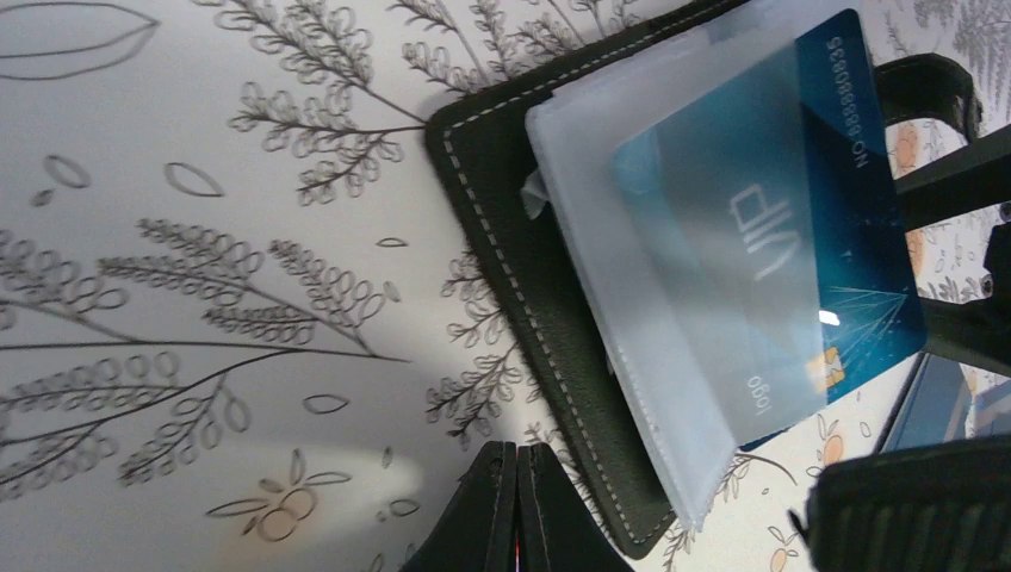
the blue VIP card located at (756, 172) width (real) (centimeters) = 5.2
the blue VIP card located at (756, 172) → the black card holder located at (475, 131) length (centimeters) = 5.6
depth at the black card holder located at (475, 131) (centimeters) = 8.7
